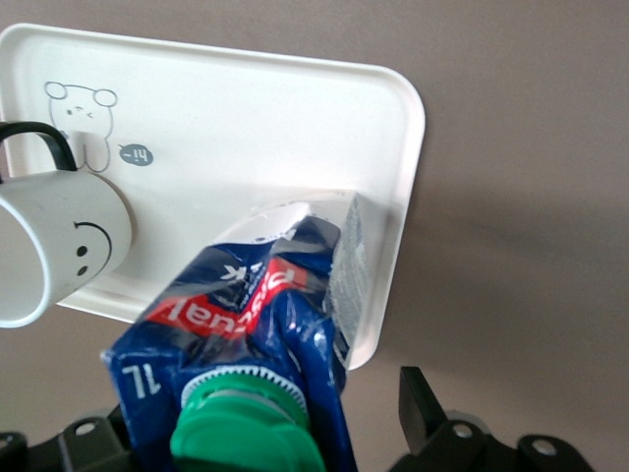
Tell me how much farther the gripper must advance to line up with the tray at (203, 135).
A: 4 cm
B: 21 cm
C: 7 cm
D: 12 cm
D
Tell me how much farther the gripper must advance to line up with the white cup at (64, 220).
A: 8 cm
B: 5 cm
A
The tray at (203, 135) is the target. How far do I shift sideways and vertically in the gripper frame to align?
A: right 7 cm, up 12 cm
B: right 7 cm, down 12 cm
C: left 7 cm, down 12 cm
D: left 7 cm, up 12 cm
D
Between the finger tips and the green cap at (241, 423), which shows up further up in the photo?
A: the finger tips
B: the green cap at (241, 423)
A
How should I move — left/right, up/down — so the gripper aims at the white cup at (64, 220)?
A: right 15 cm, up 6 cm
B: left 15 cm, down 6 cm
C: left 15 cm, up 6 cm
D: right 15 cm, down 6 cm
C
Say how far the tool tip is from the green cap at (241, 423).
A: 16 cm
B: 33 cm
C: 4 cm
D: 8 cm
D
